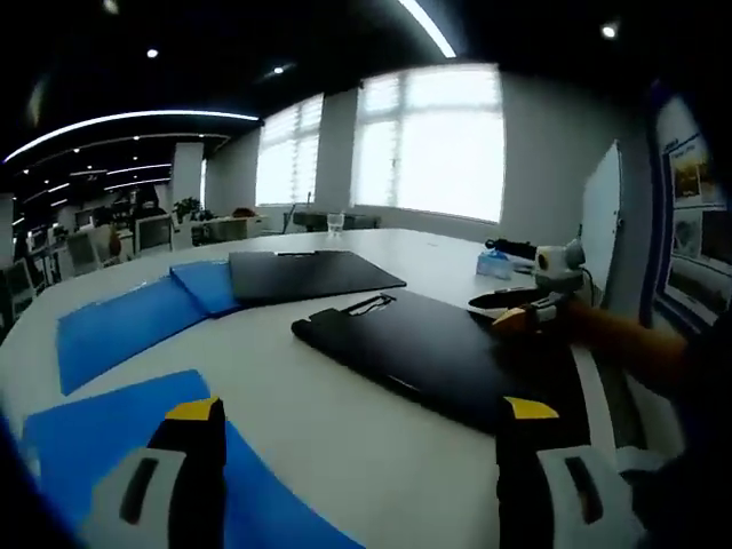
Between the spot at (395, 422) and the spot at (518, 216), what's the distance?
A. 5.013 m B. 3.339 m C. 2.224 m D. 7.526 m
C
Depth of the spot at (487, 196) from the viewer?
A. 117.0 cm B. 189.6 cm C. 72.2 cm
B
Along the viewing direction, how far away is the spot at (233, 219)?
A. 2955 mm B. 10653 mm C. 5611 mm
A
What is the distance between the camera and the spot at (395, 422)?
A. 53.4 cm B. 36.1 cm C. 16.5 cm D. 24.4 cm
C
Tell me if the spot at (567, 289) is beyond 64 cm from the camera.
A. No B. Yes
A
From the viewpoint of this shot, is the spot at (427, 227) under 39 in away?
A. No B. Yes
A
